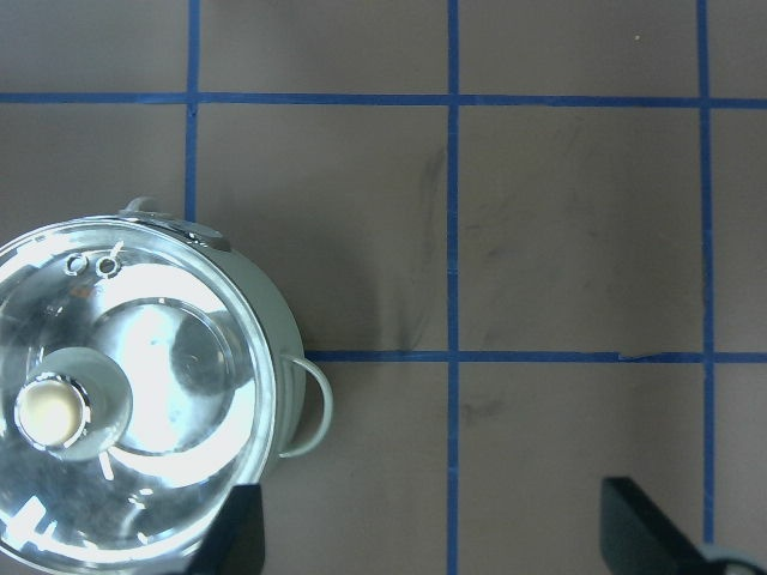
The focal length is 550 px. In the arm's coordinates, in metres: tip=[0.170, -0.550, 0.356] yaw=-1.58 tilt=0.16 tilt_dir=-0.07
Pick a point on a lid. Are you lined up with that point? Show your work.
Lid: pixel (118, 410)
Going straight down, the gripper lands at: (398, 374)
Error right in the image ≈ -0.180 m
Error up in the image ≈ -0.004 m
Image right, in the arm's axes = (cos(yaw), sin(yaw)) = (cos(-1.58), sin(-1.58)) = (-0.009, -1.000)
Image up, in the arm's axes = (-sin(yaw), cos(yaw)) = (1.000, -0.009)
Move = error right · image right + error up · image up = -0.180 · (-0.009, -1.000) + (-0.004) · (1.000, -0.009) = (-0.002, 0.180) m
New position = tip + move = (0.170, -0.550) + (-0.002, 0.180) = (0.168, -0.370) m
Length of the move = √((-0.002)² + 0.180²) = 0.180 m
Lined up (within 0.02 m)? 0.180 ≥ 0.02, so no
